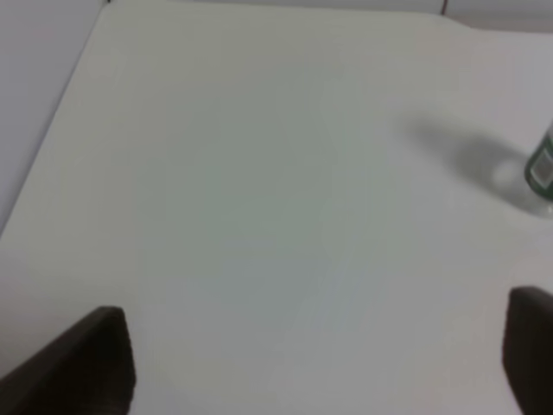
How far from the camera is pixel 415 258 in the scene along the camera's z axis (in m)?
0.41

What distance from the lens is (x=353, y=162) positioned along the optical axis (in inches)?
18.68

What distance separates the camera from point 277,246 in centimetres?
41.9

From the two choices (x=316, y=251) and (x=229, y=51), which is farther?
(x=229, y=51)

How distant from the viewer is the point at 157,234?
16.84 inches

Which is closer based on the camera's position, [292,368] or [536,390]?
[536,390]

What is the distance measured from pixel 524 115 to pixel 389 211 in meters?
0.18

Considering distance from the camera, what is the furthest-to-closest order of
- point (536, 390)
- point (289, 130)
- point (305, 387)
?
point (289, 130), point (305, 387), point (536, 390)

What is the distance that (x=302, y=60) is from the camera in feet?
1.86

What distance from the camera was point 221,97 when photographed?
530mm

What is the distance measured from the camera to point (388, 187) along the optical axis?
45.5 centimetres

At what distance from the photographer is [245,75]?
0.55m

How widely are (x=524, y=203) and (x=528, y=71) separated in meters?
0.18

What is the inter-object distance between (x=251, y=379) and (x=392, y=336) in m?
0.10

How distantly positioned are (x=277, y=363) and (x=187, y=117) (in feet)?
0.86

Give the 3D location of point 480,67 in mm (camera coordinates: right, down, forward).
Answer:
(215, -143, 556)

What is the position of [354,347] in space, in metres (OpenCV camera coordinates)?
(0.055, 0.099, 0.366)

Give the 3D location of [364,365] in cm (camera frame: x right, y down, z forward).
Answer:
(6.0, 10.9, 35.8)

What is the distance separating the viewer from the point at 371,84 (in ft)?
1.77

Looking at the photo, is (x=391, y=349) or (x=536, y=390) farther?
(x=391, y=349)

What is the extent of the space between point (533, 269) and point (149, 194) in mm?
315

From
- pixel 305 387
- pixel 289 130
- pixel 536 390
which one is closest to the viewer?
pixel 536 390

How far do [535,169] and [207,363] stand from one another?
28.7 cm
